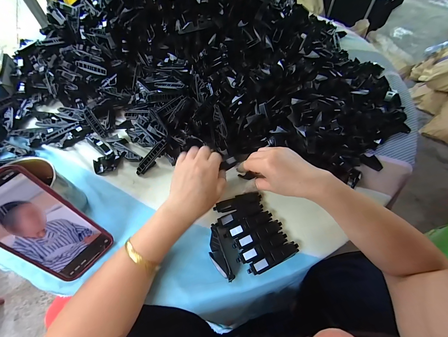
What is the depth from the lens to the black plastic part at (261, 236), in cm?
30.6
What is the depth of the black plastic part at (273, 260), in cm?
29.1
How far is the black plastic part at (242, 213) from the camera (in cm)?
32.2
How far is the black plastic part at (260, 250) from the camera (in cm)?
29.7
